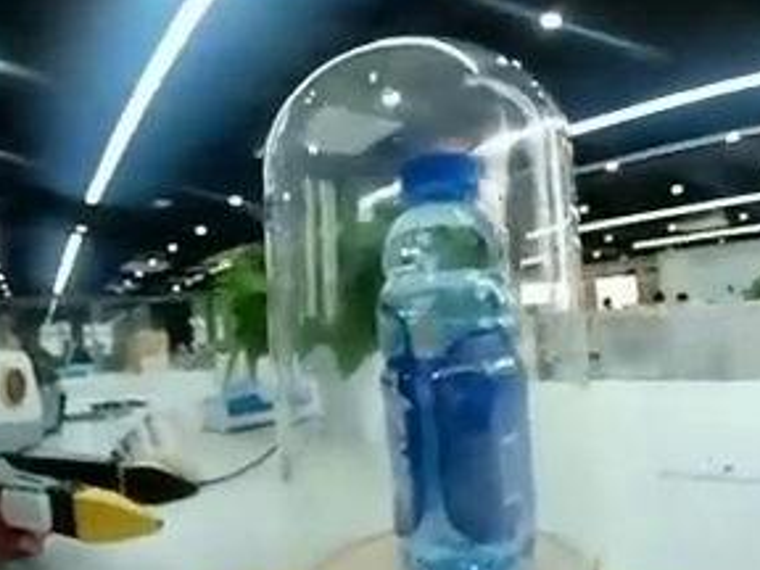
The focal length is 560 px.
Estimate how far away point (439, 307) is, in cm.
24.5
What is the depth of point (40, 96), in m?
2.903
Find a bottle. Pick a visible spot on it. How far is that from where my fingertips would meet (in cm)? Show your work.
Where the fingertips would meet: pixel (502, 549), depth ≈ 12.8 cm
Bottle: pixel (455, 383), depth ≈ 24.2 cm
Forward = object depth - fingertip depth = 24.2 - 12.8 = 11.4 cm
Right of the fingertips ≈ -1.2 cm
Down from the fingertips ≈ -2.8 cm
Distance = √(forward² + right² + down²) = √(11.4² + (-1.2)² + (-2.8)²) = 11.8 cm
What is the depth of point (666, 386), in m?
1.071
